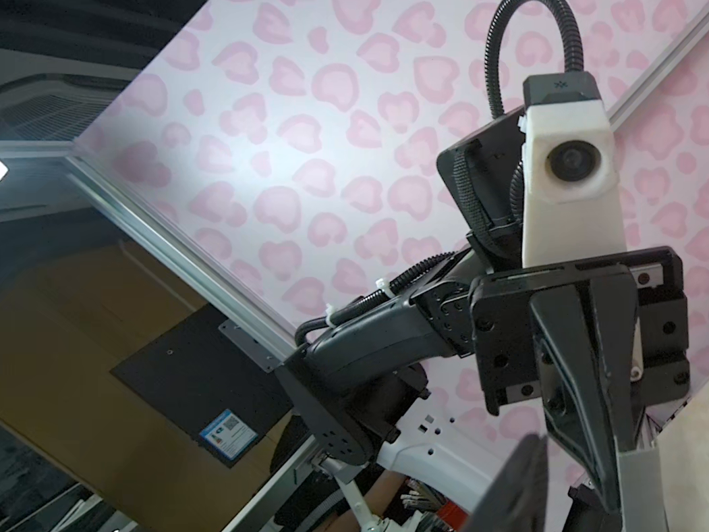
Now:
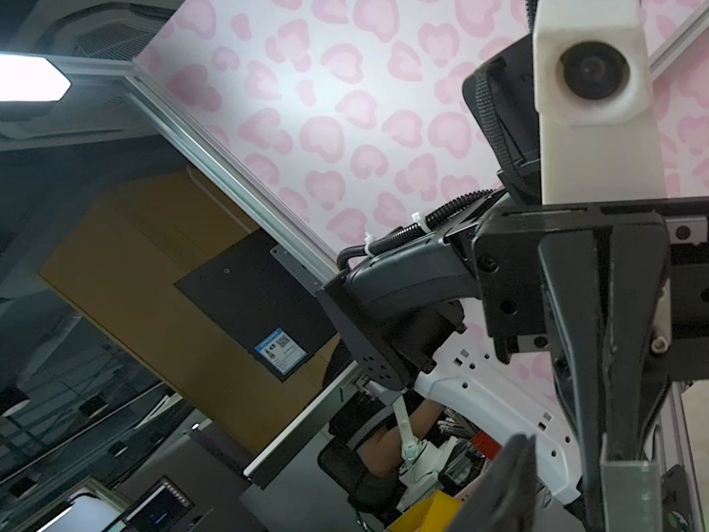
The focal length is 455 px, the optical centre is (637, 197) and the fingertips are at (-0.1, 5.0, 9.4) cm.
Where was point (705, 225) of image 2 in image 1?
[661, 271]
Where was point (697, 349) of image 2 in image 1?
[664, 374]
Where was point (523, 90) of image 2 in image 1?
[495, 166]
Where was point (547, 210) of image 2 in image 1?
[529, 272]
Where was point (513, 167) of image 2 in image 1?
[486, 234]
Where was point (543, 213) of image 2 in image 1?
[527, 275]
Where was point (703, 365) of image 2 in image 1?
[670, 388]
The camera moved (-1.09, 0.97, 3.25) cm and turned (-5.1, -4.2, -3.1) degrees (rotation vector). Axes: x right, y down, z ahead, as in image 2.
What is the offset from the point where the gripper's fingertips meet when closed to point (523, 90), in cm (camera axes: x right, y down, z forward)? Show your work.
Same point in image 1: (495, 166)
Lens distortion: small, but non-square pixels can throw off triangulation
Depth ~ 22.7 cm
Right of the camera ~ -5.7 cm
Down from the camera ~ -5.0 cm
Offset = (right, down, depth) - fingertips = (-5.7, -5.0, 22.7) - (-0.1, 5.0, 9.4) = (-5.6, -10.0, 13.3) cm
Between the fingers? no
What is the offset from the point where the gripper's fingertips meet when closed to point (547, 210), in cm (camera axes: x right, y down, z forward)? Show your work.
Same point in image 1: (529, 272)
Lens distortion: small, but non-square pixels can throw off triangulation
Depth ~ 17.8 cm
Right of the camera = (x - centre x) * depth / focal length = (547 - 637) * 17.8 / 455 = -3.5 cm
Down from the camera = (y - centre y) * depth / focal length = (210 - 197) * 17.8 / 455 = 0.5 cm
Offset = (right, down, depth) - fingertips = (-3.5, 0.5, 17.8) - (-0.1, 5.0, 9.4) = (-3.4, -4.5, 8.4) cm
Between the fingers? no
